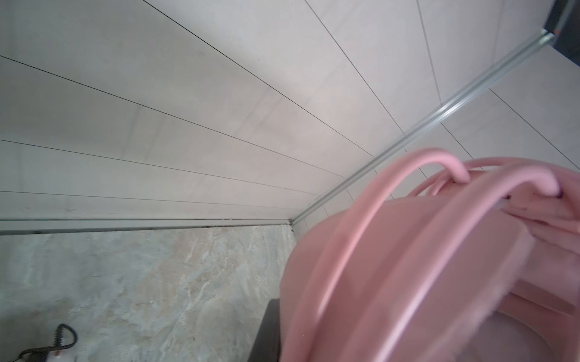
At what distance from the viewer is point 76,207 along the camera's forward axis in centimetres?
44.1

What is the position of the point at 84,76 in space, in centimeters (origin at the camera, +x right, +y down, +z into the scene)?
(-25.3, -14.2, 26.3)

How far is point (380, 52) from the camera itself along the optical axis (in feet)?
1.291

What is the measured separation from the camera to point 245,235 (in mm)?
752

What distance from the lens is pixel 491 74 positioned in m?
0.571

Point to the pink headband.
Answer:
[408,266]

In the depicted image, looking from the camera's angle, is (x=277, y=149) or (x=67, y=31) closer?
(x=67, y=31)

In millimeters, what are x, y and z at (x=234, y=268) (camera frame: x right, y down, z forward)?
(-145, 227, 651)

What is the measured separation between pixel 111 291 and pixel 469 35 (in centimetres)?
91.8

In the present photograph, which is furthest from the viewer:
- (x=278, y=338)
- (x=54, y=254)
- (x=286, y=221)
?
(x=286, y=221)

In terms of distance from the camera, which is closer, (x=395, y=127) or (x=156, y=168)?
(x=156, y=168)

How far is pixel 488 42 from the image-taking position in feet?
1.561

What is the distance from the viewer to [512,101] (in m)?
0.561

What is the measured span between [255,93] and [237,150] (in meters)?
0.145

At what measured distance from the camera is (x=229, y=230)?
71.3 centimetres

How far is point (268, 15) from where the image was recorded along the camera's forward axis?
0.917 feet

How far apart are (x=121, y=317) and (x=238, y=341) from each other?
0.285m

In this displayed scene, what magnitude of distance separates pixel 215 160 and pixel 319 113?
0.879 feet
